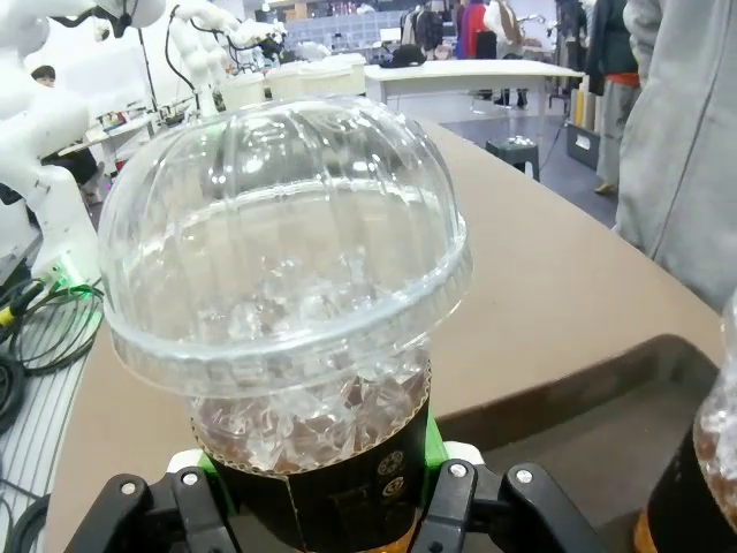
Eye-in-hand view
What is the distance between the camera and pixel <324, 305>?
7.8 centimetres or so.
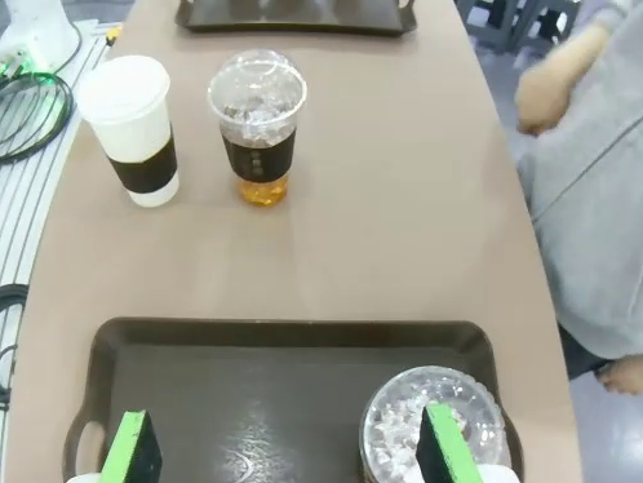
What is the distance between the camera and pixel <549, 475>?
39.3 centimetres or so.
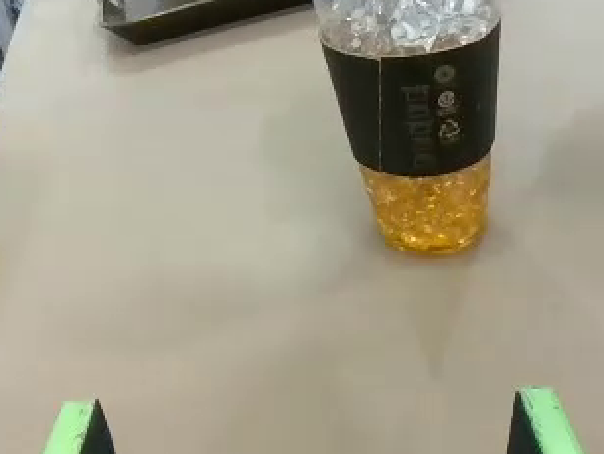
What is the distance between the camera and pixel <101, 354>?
32.0 centimetres or so.
